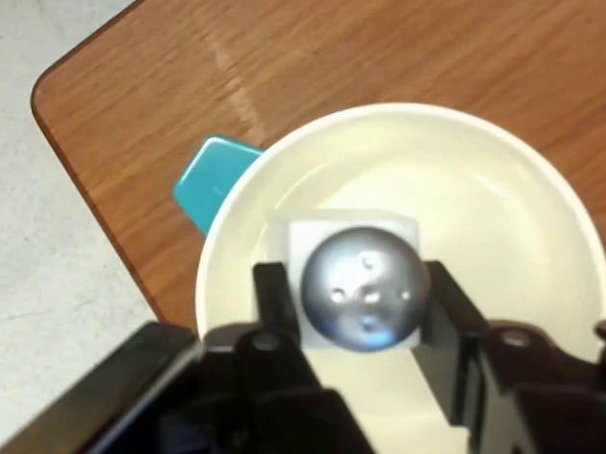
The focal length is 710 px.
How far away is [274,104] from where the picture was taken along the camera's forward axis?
291 millimetres

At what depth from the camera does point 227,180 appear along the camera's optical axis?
0.769ft

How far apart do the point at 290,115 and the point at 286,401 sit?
0.20m

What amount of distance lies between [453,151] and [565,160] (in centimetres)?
5.4

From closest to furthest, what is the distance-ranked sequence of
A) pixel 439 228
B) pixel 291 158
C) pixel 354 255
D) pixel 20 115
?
pixel 354 255 → pixel 291 158 → pixel 439 228 → pixel 20 115

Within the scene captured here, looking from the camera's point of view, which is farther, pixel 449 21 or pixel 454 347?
pixel 449 21

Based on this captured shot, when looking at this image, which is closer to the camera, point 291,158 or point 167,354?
point 167,354

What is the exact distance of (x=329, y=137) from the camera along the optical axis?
0.23m

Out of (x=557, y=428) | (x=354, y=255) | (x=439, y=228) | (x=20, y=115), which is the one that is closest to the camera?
(x=557, y=428)

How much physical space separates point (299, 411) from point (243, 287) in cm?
14.1

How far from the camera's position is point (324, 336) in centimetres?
15.9

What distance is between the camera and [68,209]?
1.06 metres

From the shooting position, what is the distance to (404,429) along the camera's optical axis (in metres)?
0.28

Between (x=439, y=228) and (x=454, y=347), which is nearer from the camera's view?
(x=454, y=347)

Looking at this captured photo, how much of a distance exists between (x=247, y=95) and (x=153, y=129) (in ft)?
0.14

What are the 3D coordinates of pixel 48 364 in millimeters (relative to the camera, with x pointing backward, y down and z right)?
(-1071, 215, -397)

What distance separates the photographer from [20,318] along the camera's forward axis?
42.20 inches

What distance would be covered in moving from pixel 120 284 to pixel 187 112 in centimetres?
80.5

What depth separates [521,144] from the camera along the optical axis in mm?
214

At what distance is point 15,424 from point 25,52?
0.59m

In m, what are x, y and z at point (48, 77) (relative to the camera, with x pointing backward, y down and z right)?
(-0.301, -0.065, -0.111)

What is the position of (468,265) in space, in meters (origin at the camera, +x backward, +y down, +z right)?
(-0.275, 0.014, 0.062)

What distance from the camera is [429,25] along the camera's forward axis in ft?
0.93
